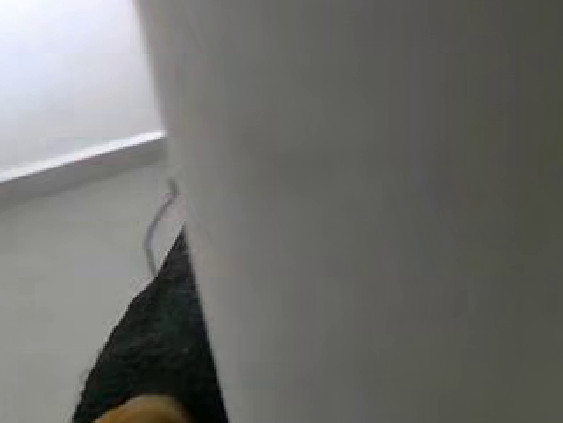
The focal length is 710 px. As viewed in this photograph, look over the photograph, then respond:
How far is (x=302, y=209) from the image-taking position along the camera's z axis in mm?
51

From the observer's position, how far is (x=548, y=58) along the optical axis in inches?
1.59

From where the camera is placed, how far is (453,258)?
47 mm

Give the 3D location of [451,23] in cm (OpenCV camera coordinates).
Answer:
(1.0, -1.2, 4.2)

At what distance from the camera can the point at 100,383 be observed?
0.252 ft

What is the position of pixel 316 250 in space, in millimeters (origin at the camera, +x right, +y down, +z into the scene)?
(3, 3, 51)

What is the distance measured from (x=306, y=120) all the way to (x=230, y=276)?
0.058 ft

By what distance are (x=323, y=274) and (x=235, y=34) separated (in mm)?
18

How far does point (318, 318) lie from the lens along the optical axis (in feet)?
0.180

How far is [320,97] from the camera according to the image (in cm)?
4.7

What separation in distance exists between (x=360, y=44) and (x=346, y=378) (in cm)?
2.8

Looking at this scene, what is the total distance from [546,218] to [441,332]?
0.012 metres

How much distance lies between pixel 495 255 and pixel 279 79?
0.019m

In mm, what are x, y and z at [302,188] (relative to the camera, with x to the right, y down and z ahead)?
(2, -2, 50)

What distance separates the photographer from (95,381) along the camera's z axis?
8.0 centimetres

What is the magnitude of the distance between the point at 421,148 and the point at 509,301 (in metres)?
0.013

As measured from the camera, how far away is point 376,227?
0.048 m

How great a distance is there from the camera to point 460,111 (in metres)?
0.043
